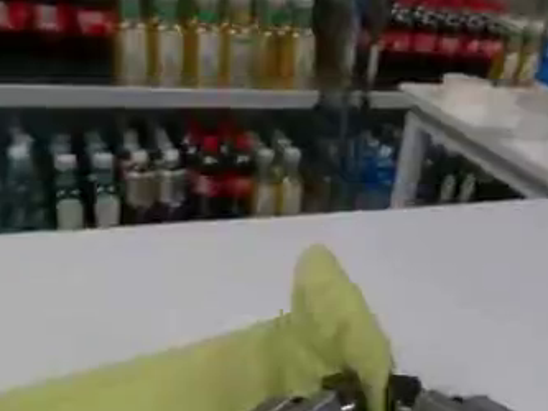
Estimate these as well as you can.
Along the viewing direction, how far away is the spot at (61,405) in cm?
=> 30.4
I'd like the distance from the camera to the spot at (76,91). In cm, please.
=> 108.3
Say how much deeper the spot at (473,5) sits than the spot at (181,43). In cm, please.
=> 23.4
